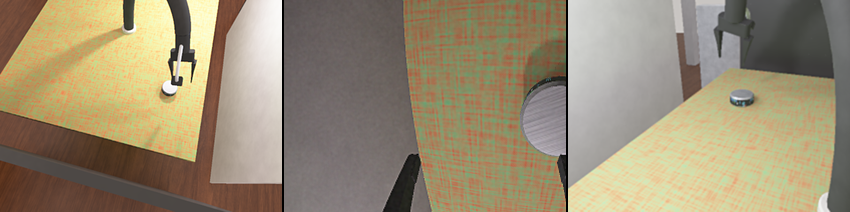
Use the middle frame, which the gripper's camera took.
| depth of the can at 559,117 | 18 centimetres. |
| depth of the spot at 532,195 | 26 centimetres. |
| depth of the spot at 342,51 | 56 centimetres. |
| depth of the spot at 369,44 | 64 centimetres. |
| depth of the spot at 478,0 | 22 centimetres. |
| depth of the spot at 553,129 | 19 centimetres. |
